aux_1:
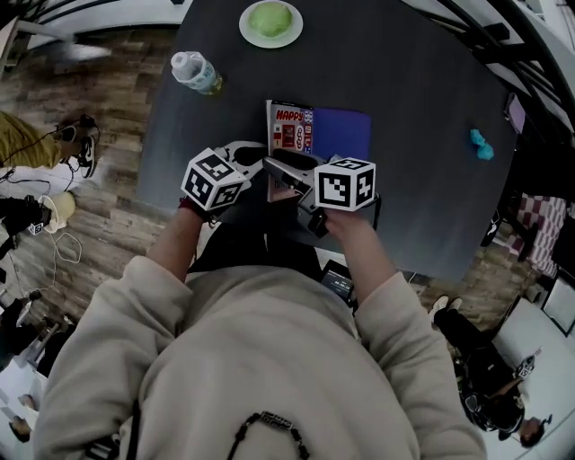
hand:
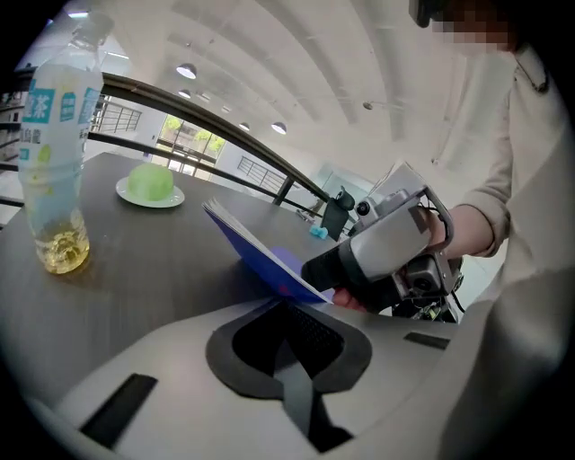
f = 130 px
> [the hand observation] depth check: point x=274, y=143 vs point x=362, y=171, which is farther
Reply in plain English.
Looks like point x=274, y=143.
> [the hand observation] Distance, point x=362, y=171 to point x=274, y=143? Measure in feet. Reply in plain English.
Roughly 14.0 feet.
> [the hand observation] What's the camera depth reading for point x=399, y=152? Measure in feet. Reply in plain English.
Close to 8.8 feet.
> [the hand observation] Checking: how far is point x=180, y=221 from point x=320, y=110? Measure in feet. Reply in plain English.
Estimated: 17.1 feet.
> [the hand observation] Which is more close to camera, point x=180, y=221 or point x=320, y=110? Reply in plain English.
That's point x=180, y=221.
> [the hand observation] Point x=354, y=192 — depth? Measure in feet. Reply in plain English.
Its depth is about 15.0 feet.
